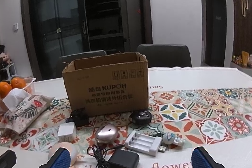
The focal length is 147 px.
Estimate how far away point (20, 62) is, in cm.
149.1
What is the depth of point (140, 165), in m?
0.27
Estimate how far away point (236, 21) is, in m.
1.79
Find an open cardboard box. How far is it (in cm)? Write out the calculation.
Location: (107, 89)
Endpoints: (65, 90), (148, 79)
Apparent span = √((148 − 65)² + (90 − 79)²) = 84 px
Real span ≈ 22.6 cm
Distance from the camera = focal length × real span / apparent span = 147 × 22.6 / 84 = 39.6 cm
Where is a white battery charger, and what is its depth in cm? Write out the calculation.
Location: (143, 143)
Endpoints: (126, 138), (159, 147)
Apparent span = √((159 − 126)² + (147 − 138)²) = 34 px
Real span ≈ 7.5 cm
Distance from the camera = focal length × real span / apparent span = 147 × 7.5 / 34 = 32.4 cm
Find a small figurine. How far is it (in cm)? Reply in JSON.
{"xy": [172, 139], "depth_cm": 29.9}
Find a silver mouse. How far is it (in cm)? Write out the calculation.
Location: (106, 133)
Endpoints: (97, 142), (117, 128)
Apparent span = √((117 − 97)² + (142 − 128)²) = 24 px
Real span ≈ 5.7 cm
Distance from the camera = focal length × real span / apparent span = 147 × 5.7 / 24 = 34.9 cm
